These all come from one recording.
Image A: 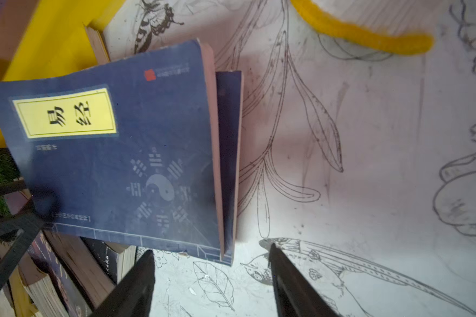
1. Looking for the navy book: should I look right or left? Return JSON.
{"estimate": "left"}
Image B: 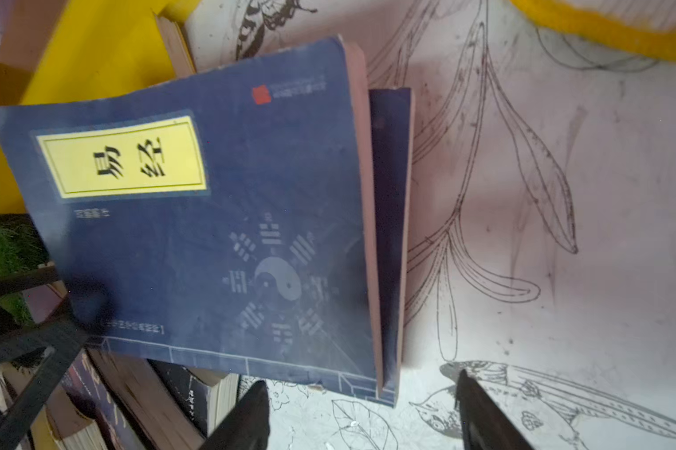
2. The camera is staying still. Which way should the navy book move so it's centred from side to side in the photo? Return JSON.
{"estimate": "right"}
